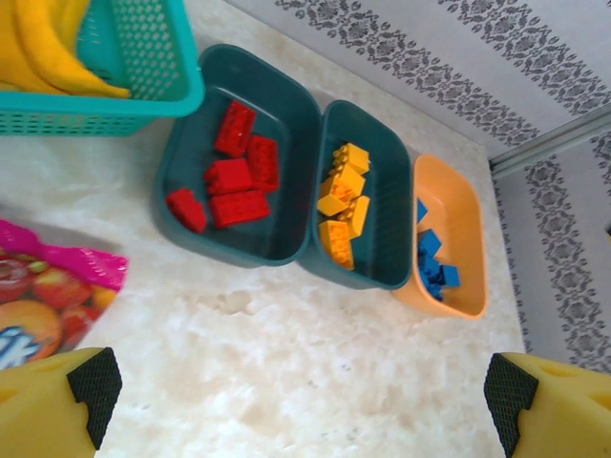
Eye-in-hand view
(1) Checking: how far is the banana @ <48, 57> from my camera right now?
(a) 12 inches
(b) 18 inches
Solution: a
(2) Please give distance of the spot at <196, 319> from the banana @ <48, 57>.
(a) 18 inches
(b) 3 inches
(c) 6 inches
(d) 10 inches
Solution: d
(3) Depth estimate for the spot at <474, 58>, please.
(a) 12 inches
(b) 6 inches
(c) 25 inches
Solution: c
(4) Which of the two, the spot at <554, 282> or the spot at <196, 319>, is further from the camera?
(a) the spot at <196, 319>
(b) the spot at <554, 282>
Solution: b
